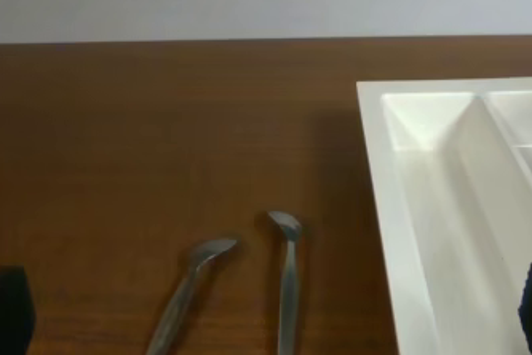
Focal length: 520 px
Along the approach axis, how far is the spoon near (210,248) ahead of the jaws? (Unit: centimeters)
The spoon near (210,248) is 19.1 cm ahead.

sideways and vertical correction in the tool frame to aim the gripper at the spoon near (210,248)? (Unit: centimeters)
Go 4.6 cm to the left and 15.8 cm down.

